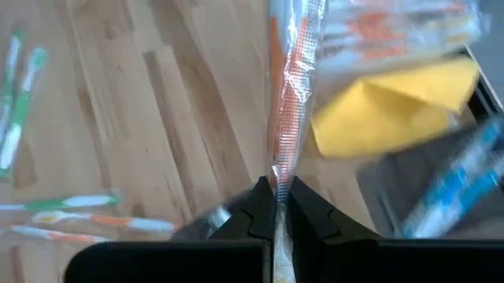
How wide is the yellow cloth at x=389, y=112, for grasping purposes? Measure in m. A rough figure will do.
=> 0.10 metres.
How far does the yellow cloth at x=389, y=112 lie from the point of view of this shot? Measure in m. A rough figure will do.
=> 0.34 metres.
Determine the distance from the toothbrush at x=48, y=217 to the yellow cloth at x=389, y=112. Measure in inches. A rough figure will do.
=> 18 inches.
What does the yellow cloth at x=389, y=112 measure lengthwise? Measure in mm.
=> 196 millimetres.
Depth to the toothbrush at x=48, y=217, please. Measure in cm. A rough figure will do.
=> 33 centimetres.
